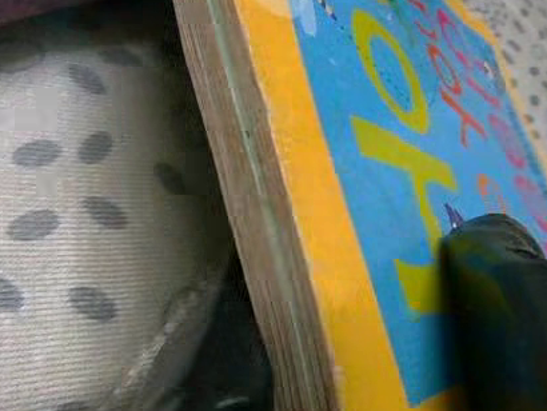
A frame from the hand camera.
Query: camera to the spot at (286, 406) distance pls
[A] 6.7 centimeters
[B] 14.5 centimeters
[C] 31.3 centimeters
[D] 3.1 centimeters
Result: A
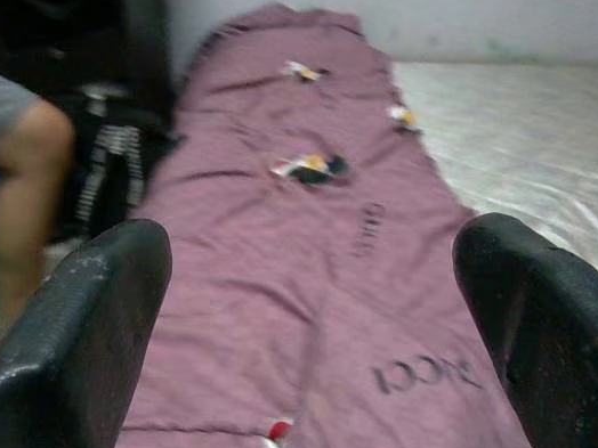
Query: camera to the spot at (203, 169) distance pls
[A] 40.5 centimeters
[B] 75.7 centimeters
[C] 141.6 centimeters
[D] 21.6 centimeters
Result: B
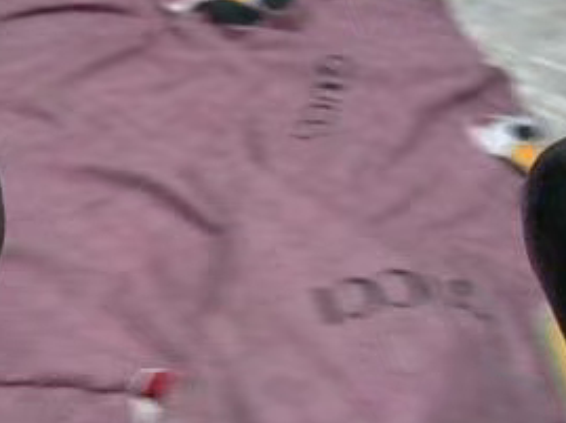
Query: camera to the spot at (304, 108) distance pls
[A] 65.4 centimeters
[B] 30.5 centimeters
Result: A
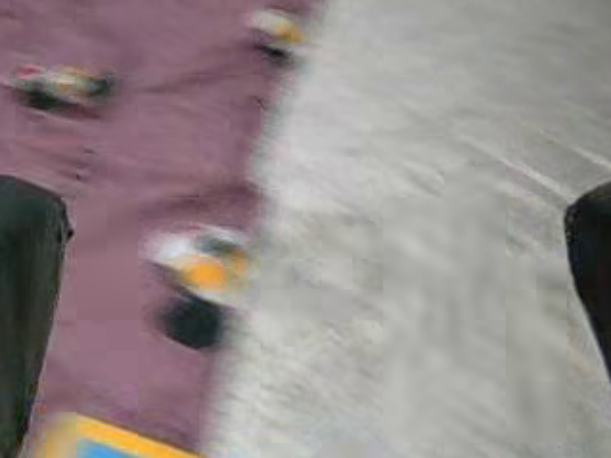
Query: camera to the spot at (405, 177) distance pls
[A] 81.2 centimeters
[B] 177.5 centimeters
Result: A
